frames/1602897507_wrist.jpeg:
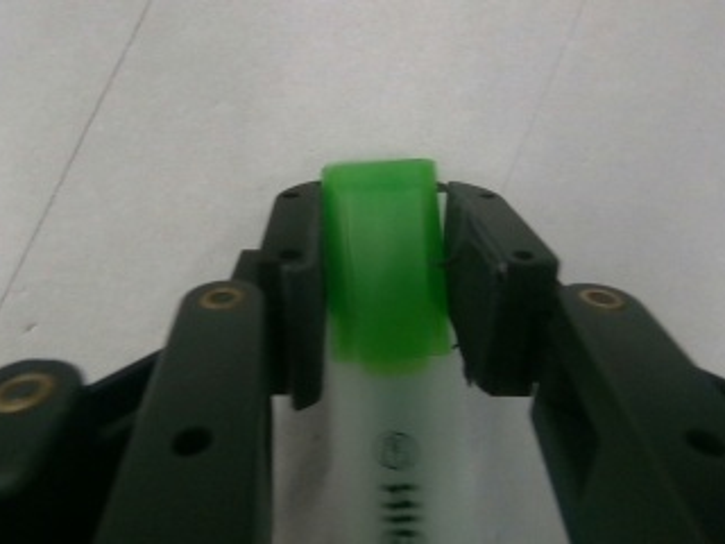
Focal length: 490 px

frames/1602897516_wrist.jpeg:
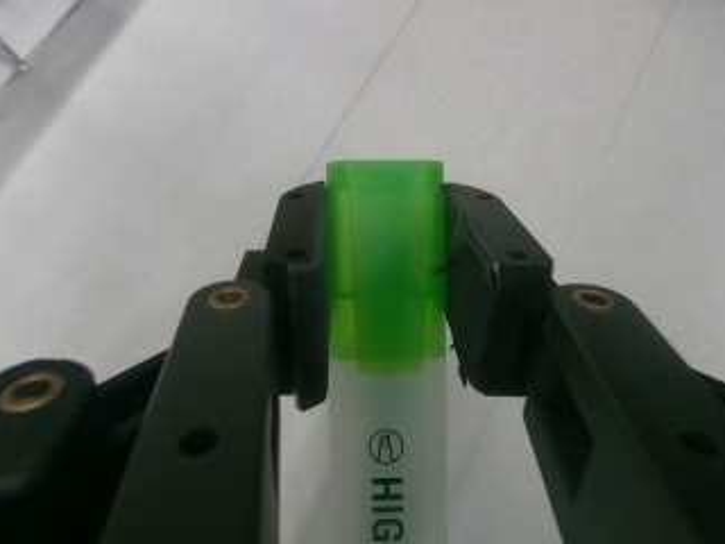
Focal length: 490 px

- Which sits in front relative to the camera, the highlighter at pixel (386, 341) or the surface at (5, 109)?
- the highlighter at pixel (386, 341)
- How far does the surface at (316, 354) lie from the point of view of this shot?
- 8.0 centimeters
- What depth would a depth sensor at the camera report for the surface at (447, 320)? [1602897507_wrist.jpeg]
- 9.4 centimeters
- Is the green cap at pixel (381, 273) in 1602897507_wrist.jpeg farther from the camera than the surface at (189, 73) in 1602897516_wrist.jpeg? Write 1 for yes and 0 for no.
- 0
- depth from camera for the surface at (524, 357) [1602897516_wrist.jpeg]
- 8.3 centimeters
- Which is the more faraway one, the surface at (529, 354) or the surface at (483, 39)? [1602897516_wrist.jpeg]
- the surface at (483, 39)
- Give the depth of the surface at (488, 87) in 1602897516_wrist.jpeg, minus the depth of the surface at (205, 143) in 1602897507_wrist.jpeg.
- 8.0 centimeters
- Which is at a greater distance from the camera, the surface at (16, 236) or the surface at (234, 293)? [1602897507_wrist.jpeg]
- the surface at (16, 236)
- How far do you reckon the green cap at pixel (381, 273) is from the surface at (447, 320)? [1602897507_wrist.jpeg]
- 1.6 centimeters
